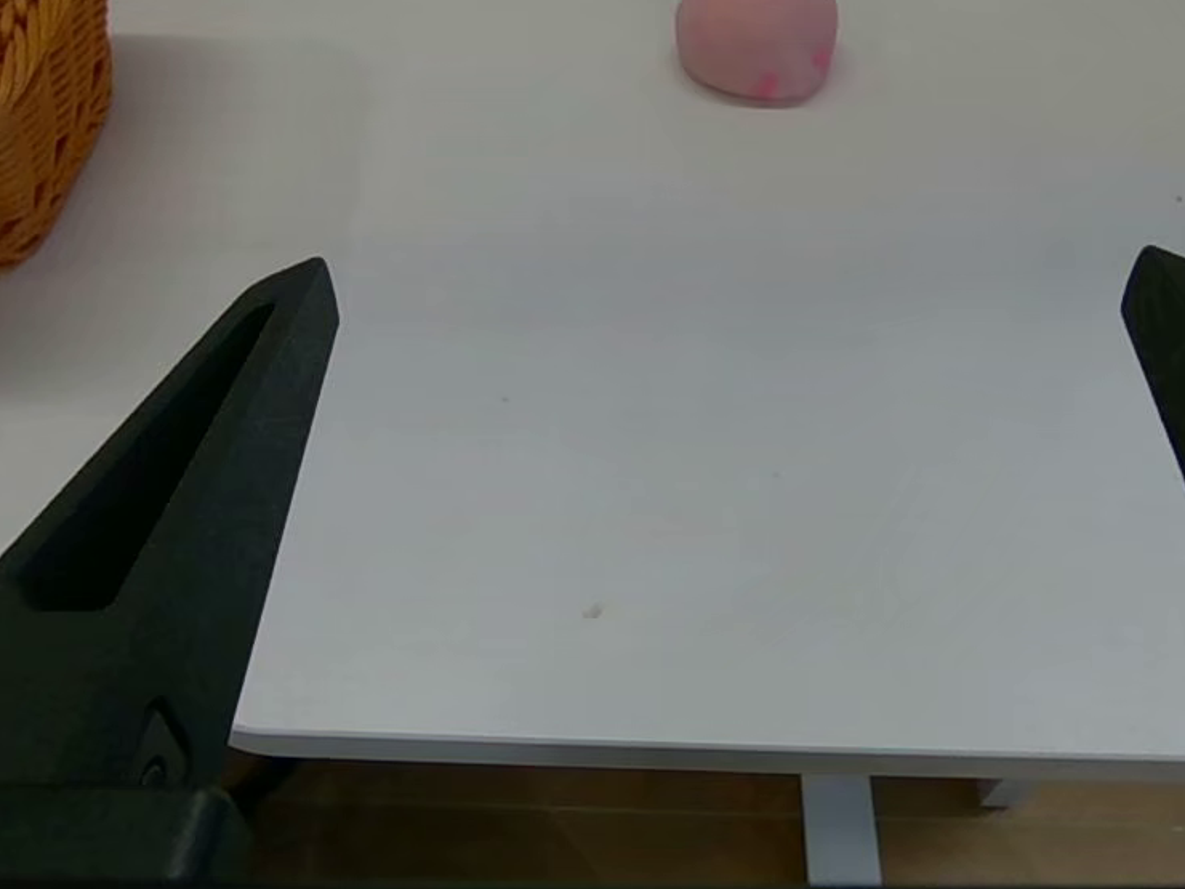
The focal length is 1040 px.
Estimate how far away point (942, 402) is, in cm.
31.2
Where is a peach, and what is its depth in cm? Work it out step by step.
Position in the image: (758, 21)
Endpoints: (675, 10), (836, 40)
Size in the image = sqrt((836 - 675)^2 + (40 - 10)^2) = 164 px
Real size: about 6.5 cm
Distance from the camera = focal length * real size / size in the image = 1040 * 6.5 / 164 = 41.2 cm
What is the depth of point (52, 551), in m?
0.08
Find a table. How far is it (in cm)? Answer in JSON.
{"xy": [631, 386], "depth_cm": 31.6}
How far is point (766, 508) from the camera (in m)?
0.29
